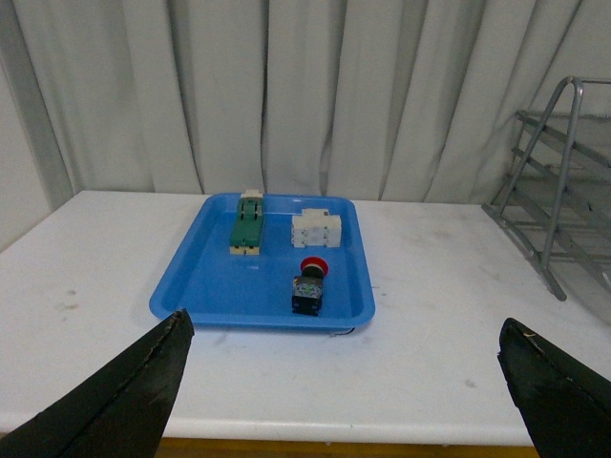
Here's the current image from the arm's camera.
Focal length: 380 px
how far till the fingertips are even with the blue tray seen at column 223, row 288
33.2 centimetres

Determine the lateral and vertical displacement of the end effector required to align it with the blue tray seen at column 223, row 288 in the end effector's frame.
11.8 centimetres to the left and 25.1 centimetres down

